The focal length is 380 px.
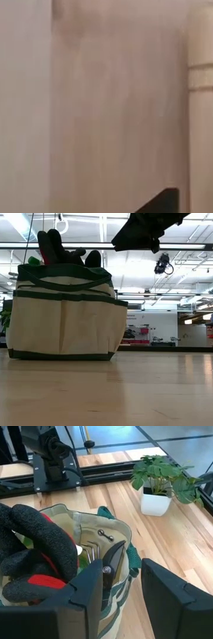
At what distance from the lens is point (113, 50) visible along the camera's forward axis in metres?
0.138

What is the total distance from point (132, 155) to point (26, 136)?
0.117 ft

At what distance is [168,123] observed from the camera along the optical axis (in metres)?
0.136

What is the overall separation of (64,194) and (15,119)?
3.0 cm

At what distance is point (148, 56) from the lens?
0.138m

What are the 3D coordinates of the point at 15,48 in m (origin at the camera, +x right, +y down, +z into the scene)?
(-0.029, -0.019, 0.138)

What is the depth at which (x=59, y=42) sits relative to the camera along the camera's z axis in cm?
13.8

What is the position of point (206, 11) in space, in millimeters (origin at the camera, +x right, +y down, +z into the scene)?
(33, -31, 122)

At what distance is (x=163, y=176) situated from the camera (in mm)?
134

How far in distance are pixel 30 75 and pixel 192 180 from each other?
6.5 centimetres

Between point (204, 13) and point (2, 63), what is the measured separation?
2.70 inches

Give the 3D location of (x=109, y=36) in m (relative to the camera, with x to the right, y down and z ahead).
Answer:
(0.002, -0.024, 0.139)

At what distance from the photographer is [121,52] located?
138mm

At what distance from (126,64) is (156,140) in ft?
0.095

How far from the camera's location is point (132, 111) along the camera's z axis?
136mm

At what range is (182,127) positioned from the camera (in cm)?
13.5

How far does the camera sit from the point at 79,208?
13.3cm
